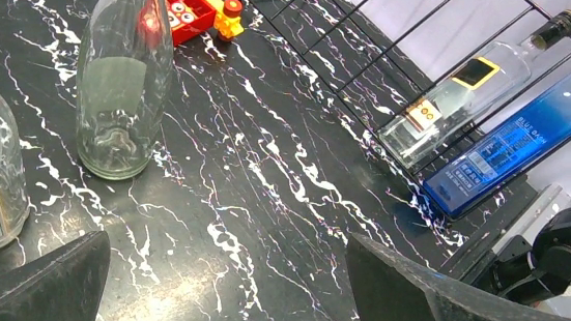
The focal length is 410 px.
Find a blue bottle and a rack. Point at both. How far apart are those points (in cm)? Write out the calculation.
Blue bottle: pixel (541, 126), depth ~ 49.6 cm
Rack: pixel (411, 81), depth ~ 74.6 cm
Offset in the image plane ~ 13.5 cm
Depth offset = 74.6 - 49.6 = 25.0 cm
Total distance = sqrt(offset in the image plane**2 + depth offset**2) = sqrt(13.5**2 + 25.0**2) = 28.4 cm
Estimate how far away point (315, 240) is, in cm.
49.0
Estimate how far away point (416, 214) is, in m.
0.568
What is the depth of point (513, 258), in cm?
52.9
